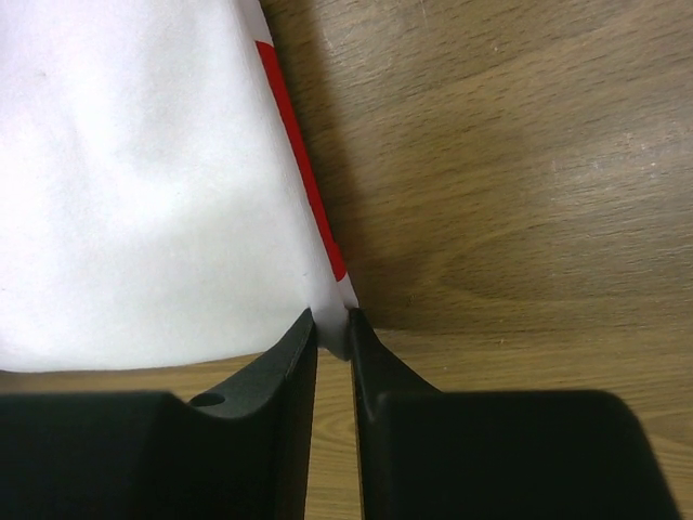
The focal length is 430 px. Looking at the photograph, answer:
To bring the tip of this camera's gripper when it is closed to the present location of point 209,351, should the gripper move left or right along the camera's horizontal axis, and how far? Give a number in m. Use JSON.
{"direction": "left", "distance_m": 0.046}

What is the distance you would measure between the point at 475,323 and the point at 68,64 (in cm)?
14.3

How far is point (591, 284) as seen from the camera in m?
0.122

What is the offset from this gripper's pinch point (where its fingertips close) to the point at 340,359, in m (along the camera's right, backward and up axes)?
(0.003, -0.004, -0.015)

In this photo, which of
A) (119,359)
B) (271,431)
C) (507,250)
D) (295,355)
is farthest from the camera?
(119,359)

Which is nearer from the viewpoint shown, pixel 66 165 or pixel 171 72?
pixel 171 72

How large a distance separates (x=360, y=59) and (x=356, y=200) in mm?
39

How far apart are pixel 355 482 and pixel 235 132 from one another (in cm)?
16.9

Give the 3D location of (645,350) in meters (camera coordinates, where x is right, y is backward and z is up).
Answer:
(0.090, -0.128, -0.027)

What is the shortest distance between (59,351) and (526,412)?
19.6cm

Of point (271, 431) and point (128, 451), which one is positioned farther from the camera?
point (271, 431)

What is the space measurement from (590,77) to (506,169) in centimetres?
2.8

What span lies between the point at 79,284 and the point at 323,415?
0.359 feet

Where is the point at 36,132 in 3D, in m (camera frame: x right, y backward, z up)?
(-0.097, -0.130, 0.040)

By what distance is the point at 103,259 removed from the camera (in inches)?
5.82

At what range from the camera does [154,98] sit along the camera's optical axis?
0.377 feet

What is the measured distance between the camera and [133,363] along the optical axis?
0.553ft

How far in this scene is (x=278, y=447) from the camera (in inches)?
2.69

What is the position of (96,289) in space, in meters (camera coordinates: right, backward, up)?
(-0.093, -0.155, -0.010)

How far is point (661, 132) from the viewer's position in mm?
99

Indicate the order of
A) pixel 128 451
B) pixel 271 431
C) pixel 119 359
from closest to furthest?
pixel 128 451 → pixel 271 431 → pixel 119 359

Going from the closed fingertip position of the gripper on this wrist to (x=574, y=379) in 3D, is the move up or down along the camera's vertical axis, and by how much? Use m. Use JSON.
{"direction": "down", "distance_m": 0.019}

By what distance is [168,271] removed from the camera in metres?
0.144

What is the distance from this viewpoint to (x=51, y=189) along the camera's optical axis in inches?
5.47

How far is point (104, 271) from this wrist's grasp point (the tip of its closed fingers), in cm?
8.3

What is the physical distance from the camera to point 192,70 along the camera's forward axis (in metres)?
0.109

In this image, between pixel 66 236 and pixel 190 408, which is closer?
pixel 190 408
